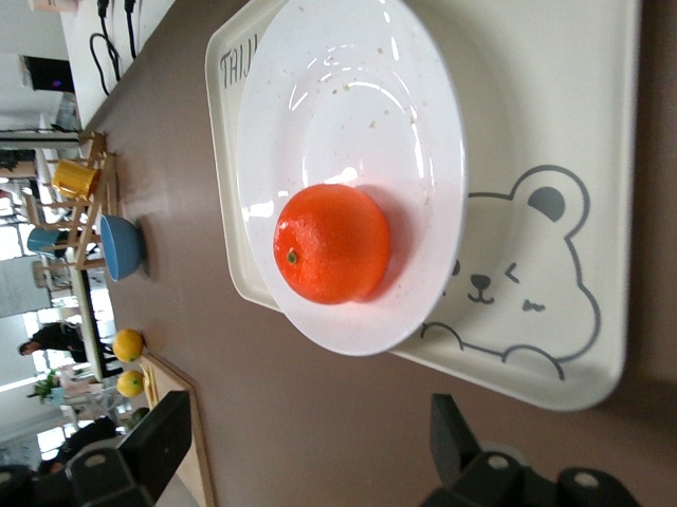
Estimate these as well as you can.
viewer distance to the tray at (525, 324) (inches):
8
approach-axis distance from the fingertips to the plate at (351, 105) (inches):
5
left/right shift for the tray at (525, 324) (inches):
right 4
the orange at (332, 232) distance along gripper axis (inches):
3
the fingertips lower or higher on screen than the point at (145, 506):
higher
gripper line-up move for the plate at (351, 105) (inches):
right 1; up 6
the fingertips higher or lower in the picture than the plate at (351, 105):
lower
